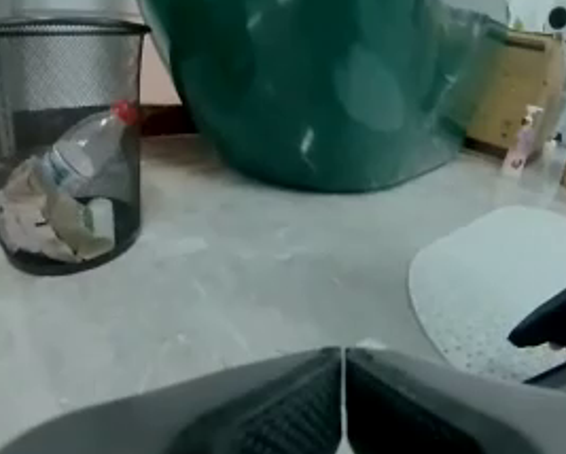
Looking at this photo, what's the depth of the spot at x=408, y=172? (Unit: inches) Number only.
26.9
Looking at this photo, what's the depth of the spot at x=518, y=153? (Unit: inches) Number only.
33.5
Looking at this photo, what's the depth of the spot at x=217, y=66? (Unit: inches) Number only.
18.1
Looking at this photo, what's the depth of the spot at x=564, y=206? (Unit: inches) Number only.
26.6
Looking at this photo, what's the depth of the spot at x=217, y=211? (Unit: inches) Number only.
20.3
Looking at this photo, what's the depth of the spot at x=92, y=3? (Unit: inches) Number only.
25.0
